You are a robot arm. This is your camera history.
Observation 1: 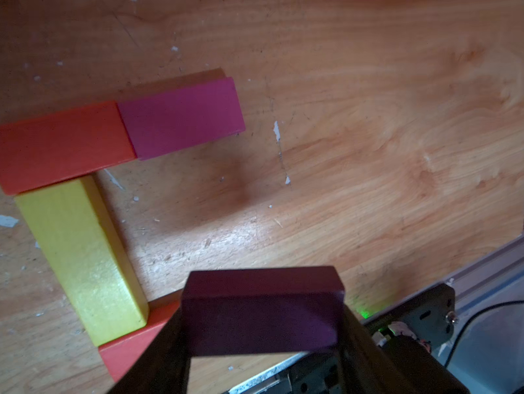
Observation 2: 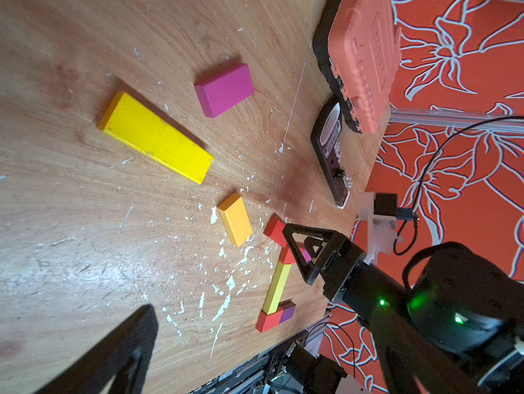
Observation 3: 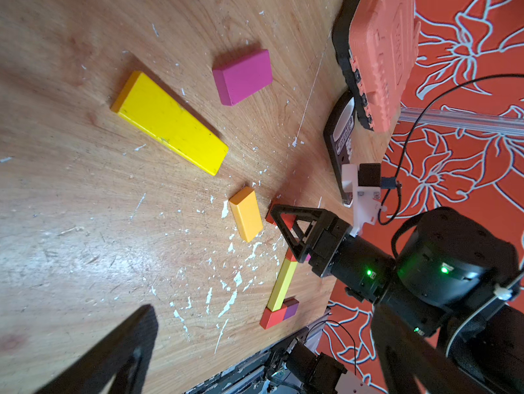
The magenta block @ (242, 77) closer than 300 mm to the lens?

Yes

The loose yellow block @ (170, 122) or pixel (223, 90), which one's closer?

The loose yellow block @ (170, 122)

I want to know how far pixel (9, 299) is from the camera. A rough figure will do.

133 mm

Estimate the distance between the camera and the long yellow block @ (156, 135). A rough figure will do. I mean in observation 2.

173 mm

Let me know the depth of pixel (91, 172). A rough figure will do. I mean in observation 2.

158 mm

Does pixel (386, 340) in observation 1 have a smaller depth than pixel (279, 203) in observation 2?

Yes

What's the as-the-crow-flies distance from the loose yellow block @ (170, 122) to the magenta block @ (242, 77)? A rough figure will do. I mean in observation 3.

78 mm

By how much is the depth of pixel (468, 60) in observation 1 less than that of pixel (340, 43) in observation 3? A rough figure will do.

114 mm

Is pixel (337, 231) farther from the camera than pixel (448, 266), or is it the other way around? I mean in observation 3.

Pixel (337, 231)

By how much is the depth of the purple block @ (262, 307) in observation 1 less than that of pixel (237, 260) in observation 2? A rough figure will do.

237 mm

